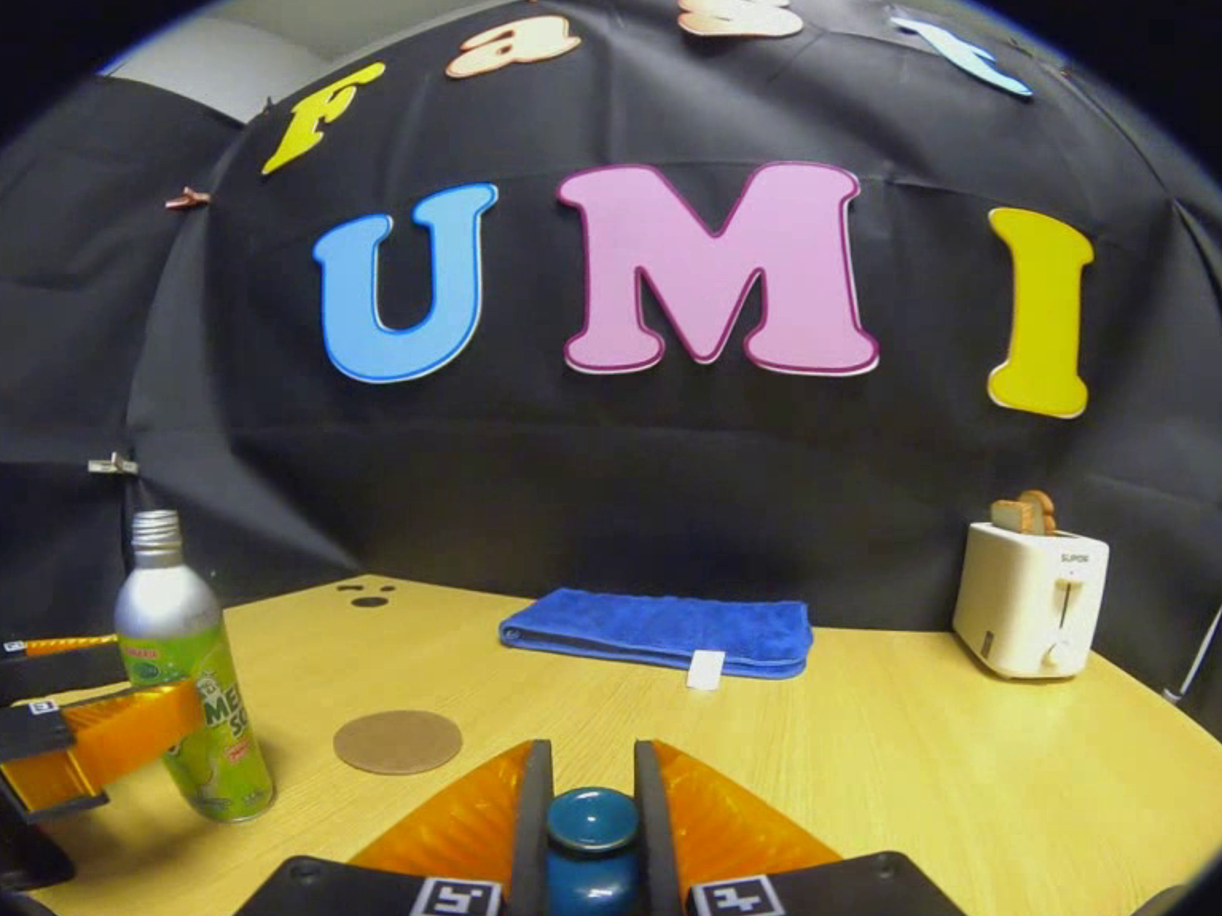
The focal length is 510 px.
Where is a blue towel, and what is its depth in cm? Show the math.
Position in the image: (647, 630)
Opposite edges: (502, 624), (811, 641)
Size in pixels = sqrt((811 - 502)^2 + (641 - 624)^2) = 309 px
True size: about 35.6 cm
Distance = focal length * true size / size in pixels = 510 * 35.6 / 309 = 58.8 cm
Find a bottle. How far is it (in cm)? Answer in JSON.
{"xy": [166, 609], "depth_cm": 17.5}
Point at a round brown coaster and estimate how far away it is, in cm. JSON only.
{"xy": [392, 741], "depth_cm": 33.7}
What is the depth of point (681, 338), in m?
0.588
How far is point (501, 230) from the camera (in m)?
0.607
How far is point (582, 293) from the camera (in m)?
0.608
